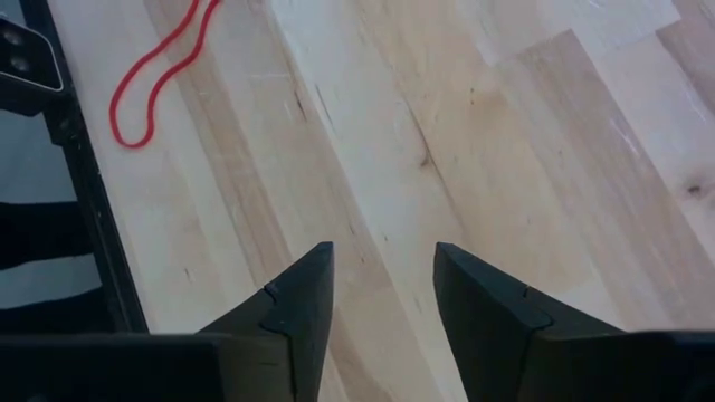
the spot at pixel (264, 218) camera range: 8 inches.
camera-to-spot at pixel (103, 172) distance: 9 inches.
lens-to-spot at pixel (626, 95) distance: 7 inches.
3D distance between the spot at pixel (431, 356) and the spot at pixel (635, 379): 6 inches.
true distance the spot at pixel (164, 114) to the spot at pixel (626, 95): 10 inches.
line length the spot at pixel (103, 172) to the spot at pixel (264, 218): 4 inches.
